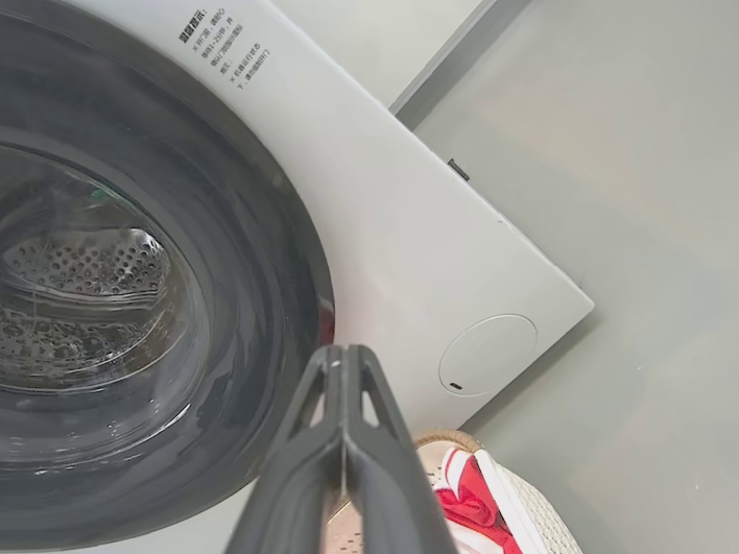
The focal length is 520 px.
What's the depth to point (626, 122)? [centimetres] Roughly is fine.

Approximately 73 centimetres.

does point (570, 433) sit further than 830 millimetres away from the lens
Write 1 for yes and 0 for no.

0

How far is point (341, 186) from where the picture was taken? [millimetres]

Approximately 400 millimetres.

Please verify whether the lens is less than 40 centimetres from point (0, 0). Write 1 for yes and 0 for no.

1

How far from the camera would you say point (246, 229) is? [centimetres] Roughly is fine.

Approximately 39 centimetres.

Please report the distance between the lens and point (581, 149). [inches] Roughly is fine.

Approximately 30 inches.

